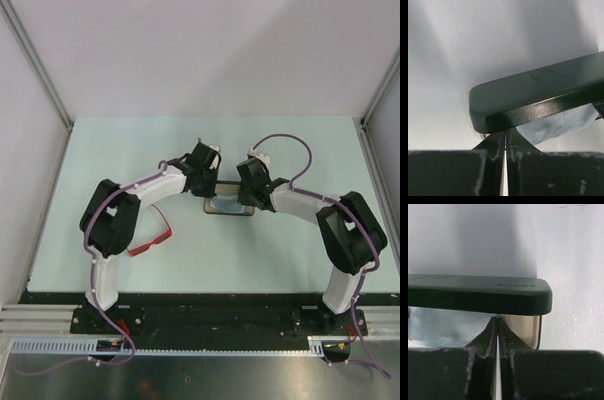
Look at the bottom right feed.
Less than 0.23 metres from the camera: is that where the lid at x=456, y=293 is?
yes
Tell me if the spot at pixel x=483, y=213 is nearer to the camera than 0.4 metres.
yes
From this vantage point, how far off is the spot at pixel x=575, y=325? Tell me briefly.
Somewhere near 0.170 metres.
